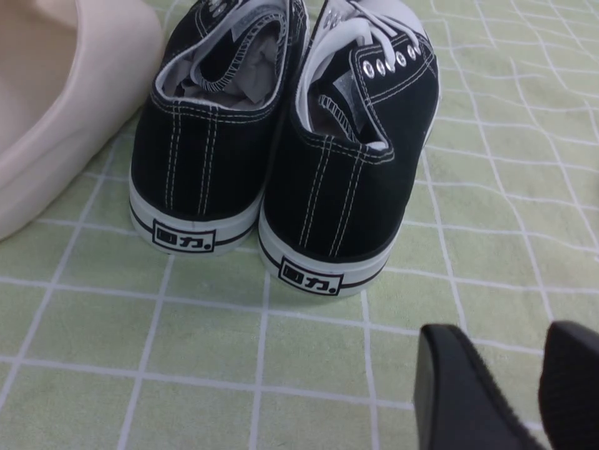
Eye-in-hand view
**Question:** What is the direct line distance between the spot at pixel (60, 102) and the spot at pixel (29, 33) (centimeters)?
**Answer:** My estimate is 12.3 centimeters.

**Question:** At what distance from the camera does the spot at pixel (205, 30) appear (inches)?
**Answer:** Estimated at 10.5 inches.

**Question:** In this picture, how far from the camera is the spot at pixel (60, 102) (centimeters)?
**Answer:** Approximately 28.1 centimeters.

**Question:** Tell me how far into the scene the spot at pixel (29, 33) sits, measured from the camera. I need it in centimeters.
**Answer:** It's 36.9 centimeters away.

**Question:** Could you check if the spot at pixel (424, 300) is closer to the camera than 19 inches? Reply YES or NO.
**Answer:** YES

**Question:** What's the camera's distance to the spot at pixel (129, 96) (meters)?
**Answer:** The spot at pixel (129, 96) sits about 0.341 meters away.

